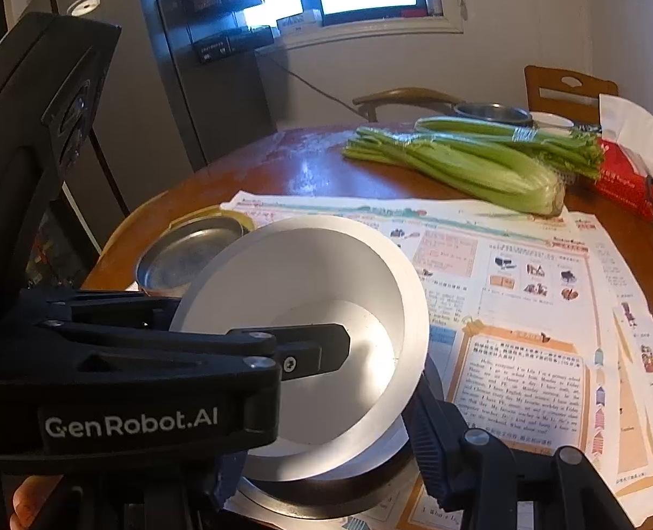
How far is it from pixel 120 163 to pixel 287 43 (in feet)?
2.932

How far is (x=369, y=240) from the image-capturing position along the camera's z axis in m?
0.131

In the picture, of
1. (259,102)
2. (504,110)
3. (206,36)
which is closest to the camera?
(504,110)

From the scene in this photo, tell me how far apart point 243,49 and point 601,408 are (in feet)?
4.342

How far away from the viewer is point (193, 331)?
0.135 meters

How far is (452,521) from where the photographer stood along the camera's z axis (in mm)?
144

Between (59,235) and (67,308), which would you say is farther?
(59,235)

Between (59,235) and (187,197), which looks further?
(59,235)

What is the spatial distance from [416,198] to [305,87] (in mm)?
1224

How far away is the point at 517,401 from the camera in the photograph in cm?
19.6

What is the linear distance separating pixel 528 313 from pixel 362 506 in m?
0.214

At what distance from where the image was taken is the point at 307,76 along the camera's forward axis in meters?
1.357

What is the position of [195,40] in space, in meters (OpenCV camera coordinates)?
(-0.468, -0.815, 0.919)

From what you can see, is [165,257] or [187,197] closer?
[165,257]

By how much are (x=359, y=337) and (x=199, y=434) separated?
4.16 inches

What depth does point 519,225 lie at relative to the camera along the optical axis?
355mm

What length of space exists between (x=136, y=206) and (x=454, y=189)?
1.263 meters

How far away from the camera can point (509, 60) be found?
105.3 centimetres

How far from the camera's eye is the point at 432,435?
7.6cm

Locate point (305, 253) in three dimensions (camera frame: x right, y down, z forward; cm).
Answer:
(-1.0, -0.5, 15.4)

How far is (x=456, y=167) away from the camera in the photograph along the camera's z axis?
0.418m

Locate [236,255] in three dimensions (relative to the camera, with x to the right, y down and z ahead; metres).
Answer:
(-0.041, -0.004, 0.148)

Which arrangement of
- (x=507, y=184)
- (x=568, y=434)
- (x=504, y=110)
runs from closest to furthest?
(x=568, y=434)
(x=507, y=184)
(x=504, y=110)
